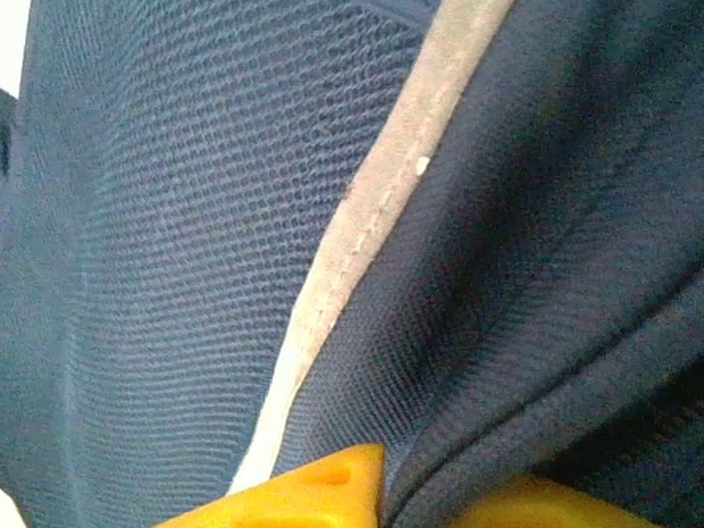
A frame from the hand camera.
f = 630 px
distance from camera to pixel <508, 525>? Answer in centimeters. Answer: Approximately 7.1 cm.
Which one is more in the foreground, pixel <267, 449> or pixel <100, 314>? Answer: Pixel <267, 449>.
How far does the camera sit from pixel <189, 290>? Answer in centimeters. Answer: Approximately 13.3 cm.
In terms of distance to the camera, which is greater: pixel <262, 373> or pixel <623, 432>? Answer: Pixel <262, 373>.
How far from pixel <508, 525> is pixel <563, 37>? Answer in centimeters. Answer: Approximately 5.7 cm.
Work out how far pixel <563, 37> is from the camera's viewpoint. Answer in centimeters. Answer: Approximately 7.0 cm.
